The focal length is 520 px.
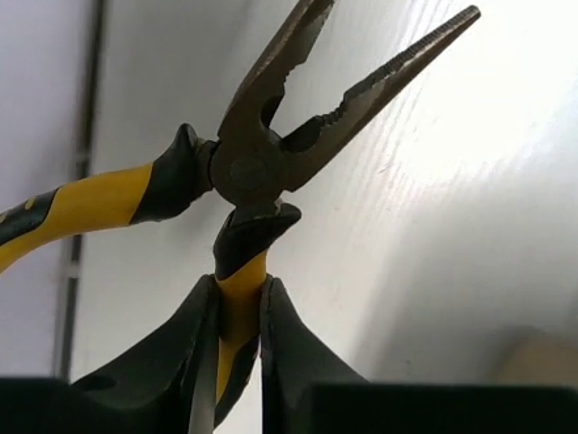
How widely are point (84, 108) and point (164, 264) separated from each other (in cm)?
8.6

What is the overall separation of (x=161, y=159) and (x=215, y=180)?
1.4cm

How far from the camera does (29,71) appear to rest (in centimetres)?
22.9

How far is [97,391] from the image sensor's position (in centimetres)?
6.8

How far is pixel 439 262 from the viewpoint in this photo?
0.247 m

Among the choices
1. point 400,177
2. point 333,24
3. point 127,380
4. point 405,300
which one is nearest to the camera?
point 127,380

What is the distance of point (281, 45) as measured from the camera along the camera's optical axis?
0.337ft

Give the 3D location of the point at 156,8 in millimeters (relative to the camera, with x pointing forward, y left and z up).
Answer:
(214, 55, 87)

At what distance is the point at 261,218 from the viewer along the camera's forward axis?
118mm

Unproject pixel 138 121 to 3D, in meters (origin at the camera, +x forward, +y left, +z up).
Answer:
(0.233, 0.069, 0.044)

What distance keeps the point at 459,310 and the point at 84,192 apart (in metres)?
0.196

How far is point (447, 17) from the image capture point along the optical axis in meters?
0.205

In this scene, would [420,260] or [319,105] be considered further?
[420,260]

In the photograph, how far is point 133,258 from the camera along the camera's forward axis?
26.3 centimetres

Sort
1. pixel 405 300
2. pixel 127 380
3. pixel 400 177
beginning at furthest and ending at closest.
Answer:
pixel 405 300
pixel 400 177
pixel 127 380

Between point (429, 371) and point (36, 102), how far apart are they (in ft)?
0.780

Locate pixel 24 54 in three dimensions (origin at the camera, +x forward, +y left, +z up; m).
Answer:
(0.227, 0.119, 0.073)

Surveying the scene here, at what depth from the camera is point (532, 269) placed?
243 mm

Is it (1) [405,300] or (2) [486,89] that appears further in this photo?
(1) [405,300]

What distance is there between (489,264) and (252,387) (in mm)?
144

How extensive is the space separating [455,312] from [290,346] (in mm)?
184

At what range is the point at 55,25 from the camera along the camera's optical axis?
0.220m

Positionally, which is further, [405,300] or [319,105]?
[405,300]
